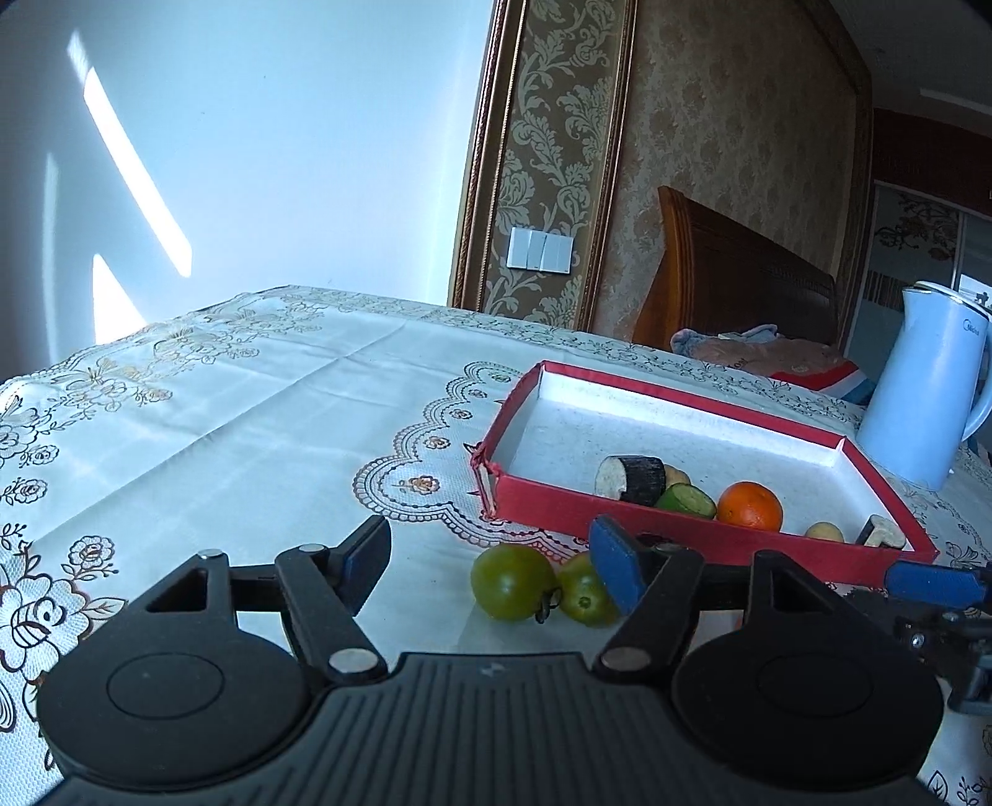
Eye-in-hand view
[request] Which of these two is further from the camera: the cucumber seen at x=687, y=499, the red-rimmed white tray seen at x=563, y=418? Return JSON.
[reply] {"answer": "red-rimmed white tray"}
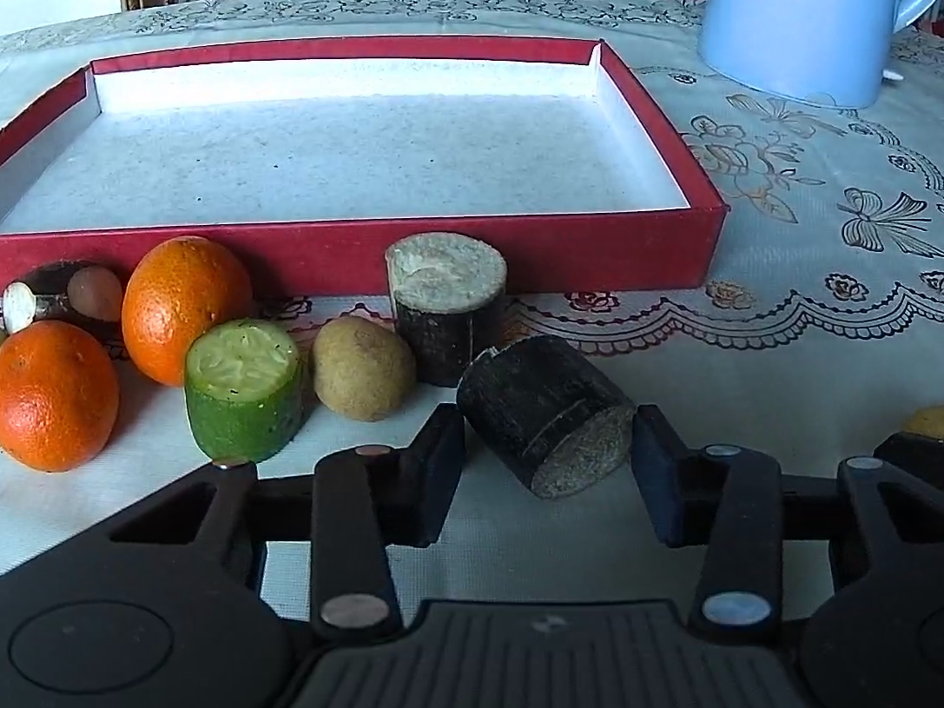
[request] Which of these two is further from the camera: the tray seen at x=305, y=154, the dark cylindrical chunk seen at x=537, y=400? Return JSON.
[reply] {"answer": "tray"}
